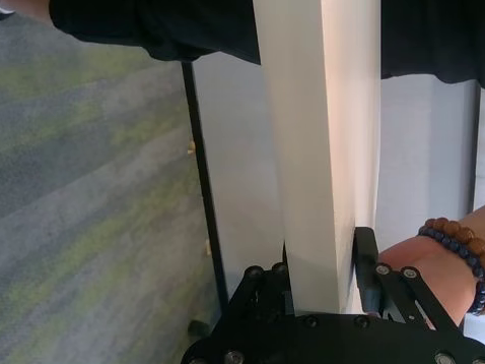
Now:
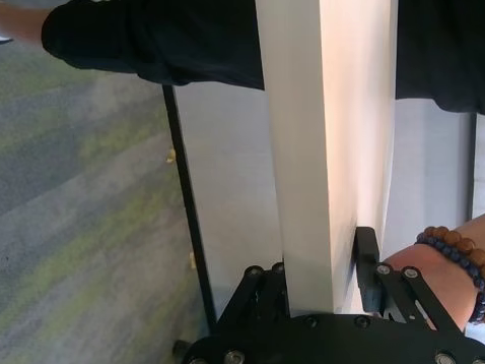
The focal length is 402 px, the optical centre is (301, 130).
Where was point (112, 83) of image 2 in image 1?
[140, 79]
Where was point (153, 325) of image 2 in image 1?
[172, 305]
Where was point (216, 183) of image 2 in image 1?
[232, 174]
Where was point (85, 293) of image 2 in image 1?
[113, 270]
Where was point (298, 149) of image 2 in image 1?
moved
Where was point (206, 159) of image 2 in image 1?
[223, 151]
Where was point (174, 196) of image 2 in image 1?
[192, 185]
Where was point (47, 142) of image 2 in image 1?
[84, 132]
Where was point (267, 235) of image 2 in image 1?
[279, 224]
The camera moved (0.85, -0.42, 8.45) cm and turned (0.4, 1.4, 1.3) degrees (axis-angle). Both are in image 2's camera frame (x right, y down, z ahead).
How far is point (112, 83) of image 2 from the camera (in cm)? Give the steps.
Match in image 1: (140, 79)
Lens distortion: small
With the camera's turn undone = (140, 79) rotated by (-0.4, -1.4, -1.3) degrees = (128, 85)
Parallax in x = 128 - 112 = 16 px
Pixels from centre = 128 - 301 = -173 px
Depth = (focal length * move right - pixels from centre * move ahead) / parallax = (402 * 0.85 - (-173) * 8.45) / 16 = (341.7 - (-1461.85)) / 16 = 1803.55 / 16 = 112.7 cm
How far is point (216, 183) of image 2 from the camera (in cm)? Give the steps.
Match in image 1: (232, 174)
Lens distortion: small
With the camera's turn undone = (232, 174) rotated by (-0.4, -1.4, -1.3) degrees = (223, 179)
Parallax in x = 223 - 216 = 7 px, too small to triangulate
Depth by eye ≈ 145.3 cm
